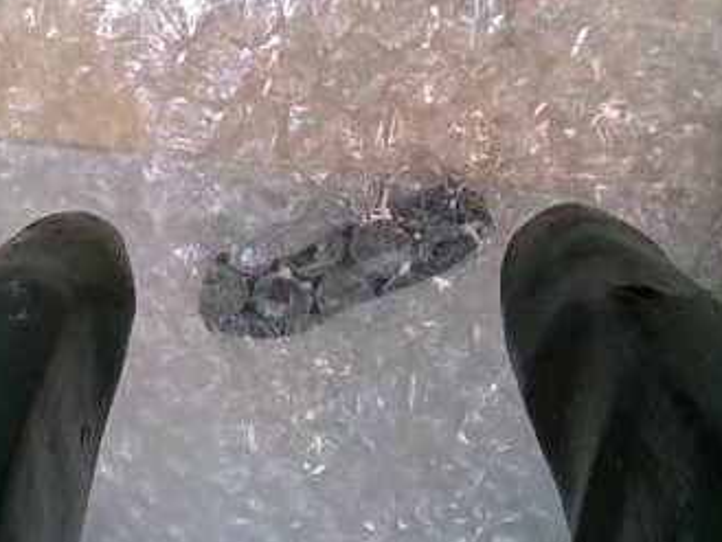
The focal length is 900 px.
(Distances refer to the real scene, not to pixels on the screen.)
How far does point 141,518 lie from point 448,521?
0.236 ft

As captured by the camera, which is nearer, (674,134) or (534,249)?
(534,249)

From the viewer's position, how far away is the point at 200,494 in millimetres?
195

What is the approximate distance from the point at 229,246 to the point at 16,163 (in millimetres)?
43

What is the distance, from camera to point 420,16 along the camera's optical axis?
0.14 metres

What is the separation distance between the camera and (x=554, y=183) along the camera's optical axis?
14.7 cm

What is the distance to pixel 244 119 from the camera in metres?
0.15

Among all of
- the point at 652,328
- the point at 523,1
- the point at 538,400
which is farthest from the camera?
the point at 523,1

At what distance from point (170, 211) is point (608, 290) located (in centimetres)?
9.2

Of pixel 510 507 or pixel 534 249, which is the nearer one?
pixel 534 249

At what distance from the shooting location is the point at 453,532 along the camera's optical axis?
0.630 ft

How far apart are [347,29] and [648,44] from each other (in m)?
0.04

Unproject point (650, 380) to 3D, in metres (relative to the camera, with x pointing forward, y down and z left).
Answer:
(0.073, 0.008, -0.022)

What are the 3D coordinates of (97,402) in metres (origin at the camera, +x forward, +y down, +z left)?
(0.095, 0.014, 0.029)

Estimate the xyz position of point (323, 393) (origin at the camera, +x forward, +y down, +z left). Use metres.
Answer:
(0.173, 0.023, 0.007)

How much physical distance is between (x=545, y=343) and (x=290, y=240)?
0.222 ft

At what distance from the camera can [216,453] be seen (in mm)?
186

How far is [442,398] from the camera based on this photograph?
0.563 feet

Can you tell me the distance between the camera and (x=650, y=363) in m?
0.07

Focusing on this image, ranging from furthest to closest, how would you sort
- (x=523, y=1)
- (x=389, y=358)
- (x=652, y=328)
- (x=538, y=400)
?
1. (x=389, y=358)
2. (x=523, y=1)
3. (x=538, y=400)
4. (x=652, y=328)

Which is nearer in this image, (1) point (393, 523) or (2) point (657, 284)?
(2) point (657, 284)

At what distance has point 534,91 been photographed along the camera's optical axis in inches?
5.49

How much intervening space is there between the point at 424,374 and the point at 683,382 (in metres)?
0.10
